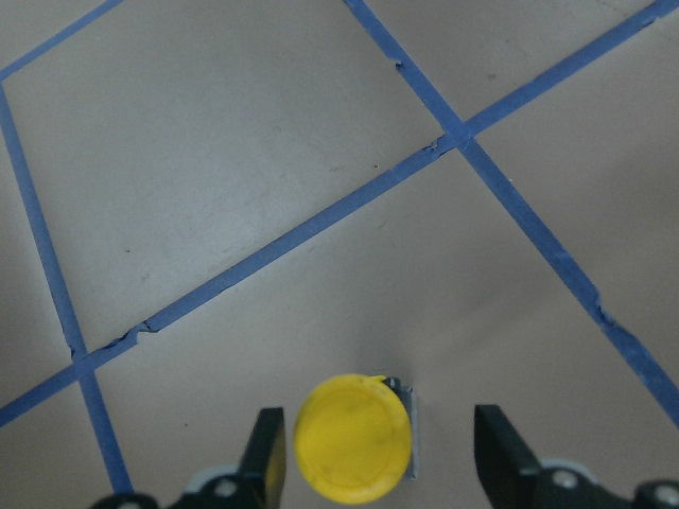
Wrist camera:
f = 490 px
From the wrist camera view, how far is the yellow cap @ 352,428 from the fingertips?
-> 1.1 cm
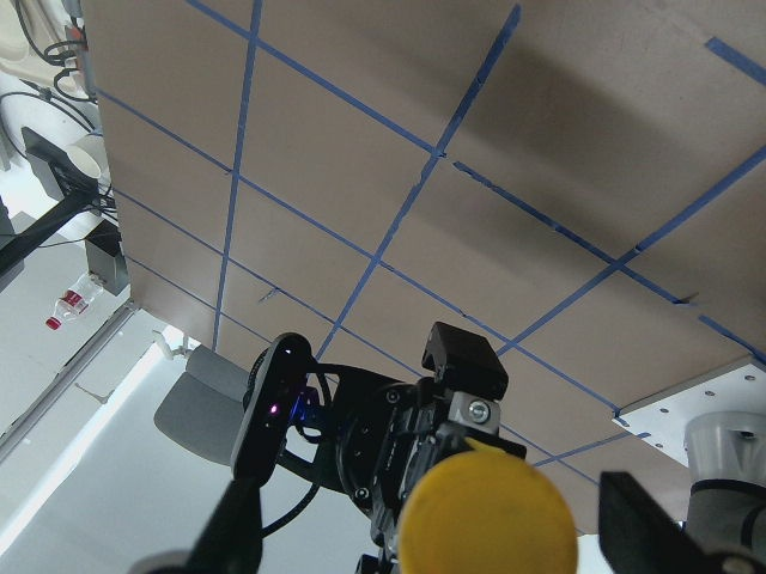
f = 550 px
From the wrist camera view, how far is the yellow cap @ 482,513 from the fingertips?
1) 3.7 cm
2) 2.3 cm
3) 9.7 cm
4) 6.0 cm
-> 1
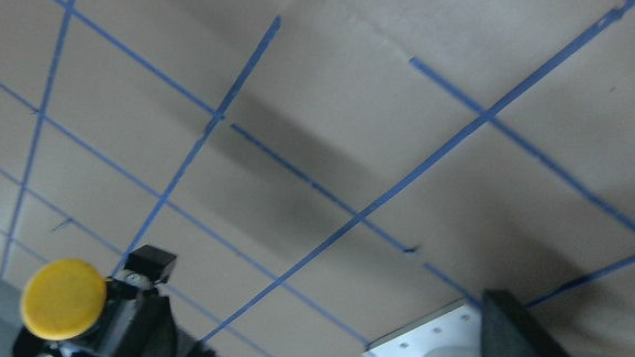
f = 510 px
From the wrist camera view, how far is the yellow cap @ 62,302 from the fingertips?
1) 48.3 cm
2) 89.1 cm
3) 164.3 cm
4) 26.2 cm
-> 4
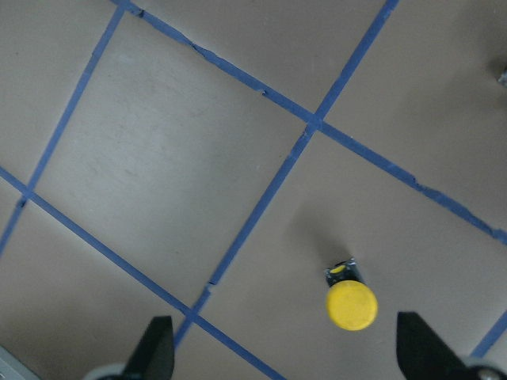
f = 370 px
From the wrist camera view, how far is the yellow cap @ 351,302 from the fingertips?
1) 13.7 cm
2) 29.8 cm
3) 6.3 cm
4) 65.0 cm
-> 1
